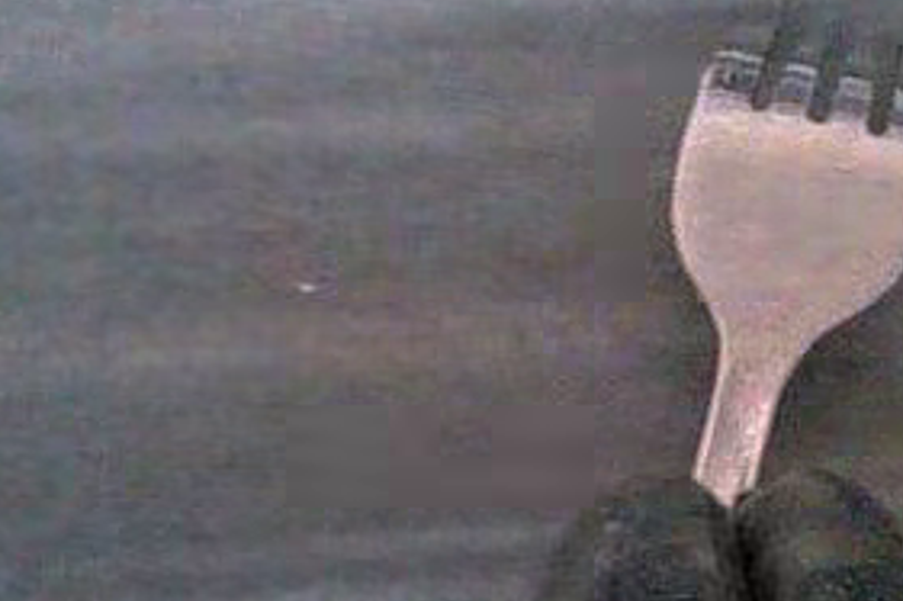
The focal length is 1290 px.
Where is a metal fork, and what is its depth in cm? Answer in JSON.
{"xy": [804, 175], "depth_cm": 12.5}
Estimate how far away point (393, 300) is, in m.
0.12
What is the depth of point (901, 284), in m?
0.12
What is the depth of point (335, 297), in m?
0.12
